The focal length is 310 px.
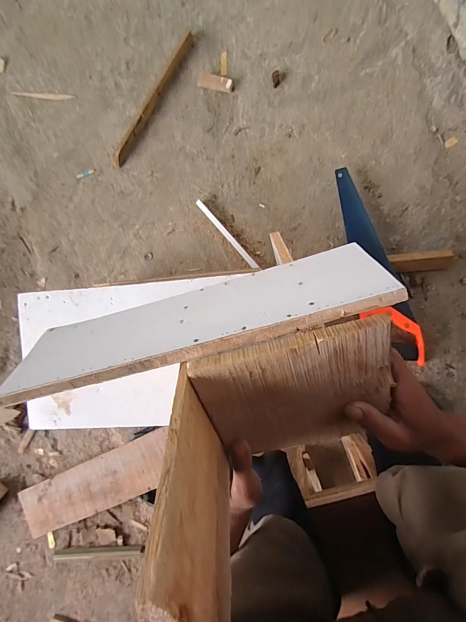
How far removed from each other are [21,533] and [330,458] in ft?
2.690

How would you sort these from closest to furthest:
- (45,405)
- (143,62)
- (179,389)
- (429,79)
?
(179,389), (45,405), (429,79), (143,62)

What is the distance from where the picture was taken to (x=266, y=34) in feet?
2.372

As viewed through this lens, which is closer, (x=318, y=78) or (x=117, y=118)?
(x=318, y=78)

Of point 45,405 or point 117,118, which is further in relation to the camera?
point 117,118

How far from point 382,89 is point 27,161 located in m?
0.882

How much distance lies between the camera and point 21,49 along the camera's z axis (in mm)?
819

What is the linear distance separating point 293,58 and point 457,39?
0.328 m

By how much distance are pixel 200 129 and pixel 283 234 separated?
0.327 metres

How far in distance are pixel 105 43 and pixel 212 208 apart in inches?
20.18

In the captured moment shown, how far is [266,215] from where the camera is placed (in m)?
0.715

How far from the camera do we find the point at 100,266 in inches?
30.73

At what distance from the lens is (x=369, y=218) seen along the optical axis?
25.60 inches

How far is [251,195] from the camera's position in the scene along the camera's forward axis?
723 mm

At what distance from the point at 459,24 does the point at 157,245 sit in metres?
0.761

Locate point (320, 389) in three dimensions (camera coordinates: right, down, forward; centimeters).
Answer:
(8.4, 7.4, 29.3)

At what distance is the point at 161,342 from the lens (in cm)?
30.6

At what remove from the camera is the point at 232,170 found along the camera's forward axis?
73.1 centimetres

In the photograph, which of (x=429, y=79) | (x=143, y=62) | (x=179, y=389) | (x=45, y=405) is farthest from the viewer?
(x=143, y=62)

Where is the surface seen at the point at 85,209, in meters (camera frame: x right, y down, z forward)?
(-0.372, -0.258, 0.788)

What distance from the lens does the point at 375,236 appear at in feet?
2.132

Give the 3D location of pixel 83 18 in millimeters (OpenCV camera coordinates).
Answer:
(-379, -745, 794)
